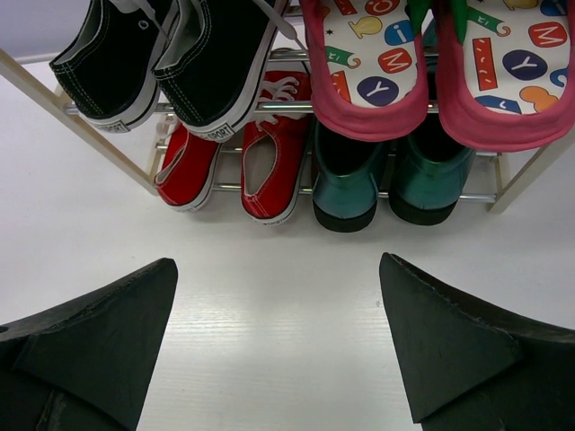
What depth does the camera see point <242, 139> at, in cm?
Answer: 49.8 centimetres
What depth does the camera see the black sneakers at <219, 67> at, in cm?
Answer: 24.7 centimetres
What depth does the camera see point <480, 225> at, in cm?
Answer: 41.4 centimetres
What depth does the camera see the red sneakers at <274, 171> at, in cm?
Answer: 37.9 centimetres
